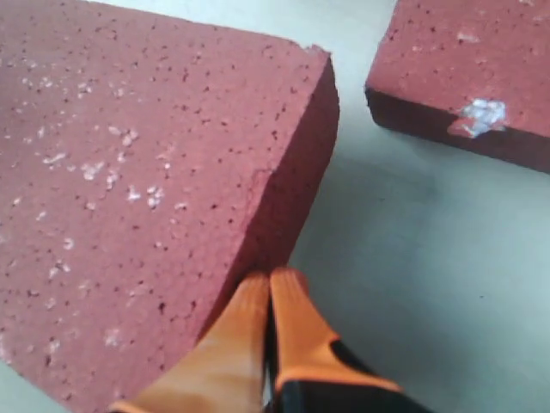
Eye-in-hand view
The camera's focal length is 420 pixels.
The estimated depth of pixel <250, 349> from the camera is seventy-seven millimetres.
Along the camera's viewing axis, pixel <306, 44> is two hundred seven millimetres out.
Relative to the camera, pixel <280, 169> sits at a depth of one hundred eighteen millimetres.
